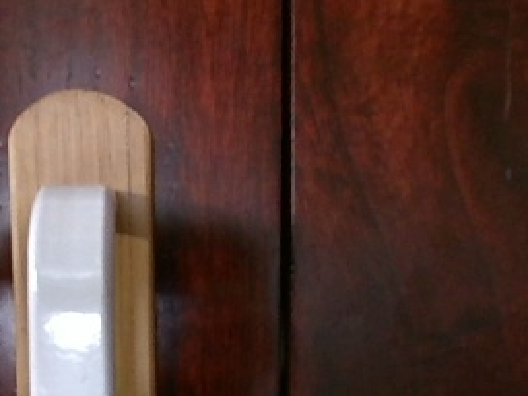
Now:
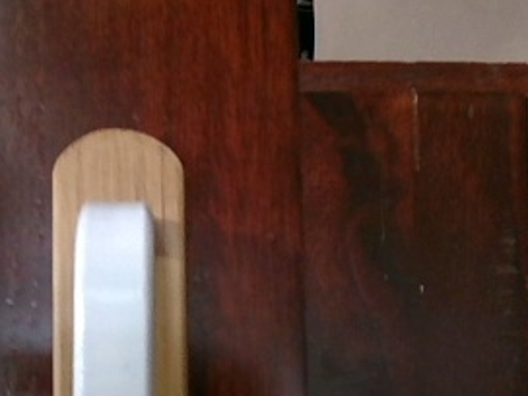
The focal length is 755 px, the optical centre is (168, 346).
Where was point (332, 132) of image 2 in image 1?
out of view
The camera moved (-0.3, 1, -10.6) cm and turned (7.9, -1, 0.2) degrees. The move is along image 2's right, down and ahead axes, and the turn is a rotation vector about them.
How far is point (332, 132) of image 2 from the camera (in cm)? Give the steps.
Match in image 1: out of view, so can't triangulate
Depth by eye ~ 26.7 cm
